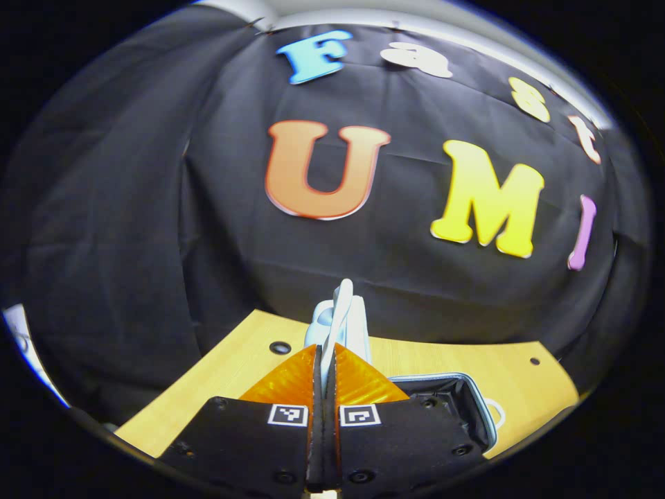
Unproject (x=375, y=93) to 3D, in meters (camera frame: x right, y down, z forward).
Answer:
(0.118, -0.485, 0.455)

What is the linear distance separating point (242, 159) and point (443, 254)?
0.590 metres

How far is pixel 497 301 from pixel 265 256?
655 mm

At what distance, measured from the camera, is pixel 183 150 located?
0.496 meters

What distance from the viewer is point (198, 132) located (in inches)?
19.29

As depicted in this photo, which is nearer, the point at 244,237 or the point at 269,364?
the point at 269,364

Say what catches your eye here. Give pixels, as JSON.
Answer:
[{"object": "handle", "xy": [338, 319]}]

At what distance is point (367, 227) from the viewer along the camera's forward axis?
51.3 cm

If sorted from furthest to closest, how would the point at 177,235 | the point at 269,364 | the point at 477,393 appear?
1. the point at 177,235
2. the point at 269,364
3. the point at 477,393

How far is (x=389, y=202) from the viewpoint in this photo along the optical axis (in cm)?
49.7

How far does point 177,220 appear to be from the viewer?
54.4 cm

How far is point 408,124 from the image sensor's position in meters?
0.459

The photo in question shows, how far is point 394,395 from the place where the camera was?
0.242 ft

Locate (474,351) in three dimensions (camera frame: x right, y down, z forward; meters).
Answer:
(0.423, 0.340, 0.491)

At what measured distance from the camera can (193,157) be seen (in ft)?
1.666

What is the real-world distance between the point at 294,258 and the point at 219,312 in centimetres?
35.0

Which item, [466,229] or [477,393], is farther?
[466,229]

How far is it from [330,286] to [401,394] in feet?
1.567
